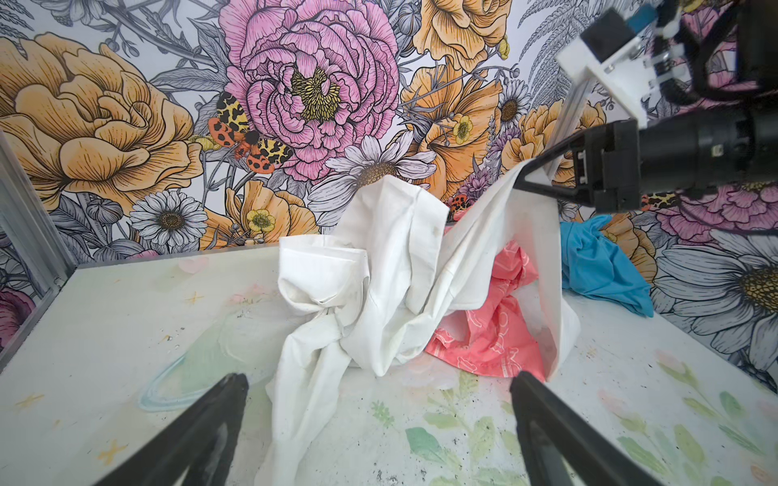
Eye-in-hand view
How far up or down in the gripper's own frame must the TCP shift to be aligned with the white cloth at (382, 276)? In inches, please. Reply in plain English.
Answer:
The up/down offset of the white cloth at (382, 276) from the tool axis, in the tool frame, is 3.9 in down.
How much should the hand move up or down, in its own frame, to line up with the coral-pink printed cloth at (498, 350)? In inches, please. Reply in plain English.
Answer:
The up/down move of the end effector in its own frame that lines it up with the coral-pink printed cloth at (498, 350) is 10.5 in down.
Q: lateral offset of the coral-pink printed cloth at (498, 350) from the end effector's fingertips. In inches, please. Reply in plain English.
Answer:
The left/right displacement of the coral-pink printed cloth at (498, 350) relative to the tool tip is 7.7 in to the right.
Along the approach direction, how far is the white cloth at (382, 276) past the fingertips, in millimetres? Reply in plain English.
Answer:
The white cloth at (382, 276) lies ahead of the gripper tips, along the gripper axis, by 210 mm.
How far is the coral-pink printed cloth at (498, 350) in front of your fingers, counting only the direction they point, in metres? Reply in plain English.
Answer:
The forward offset of the coral-pink printed cloth at (498, 350) from the gripper's fingertips along the gripper's axis is 0.255 m.
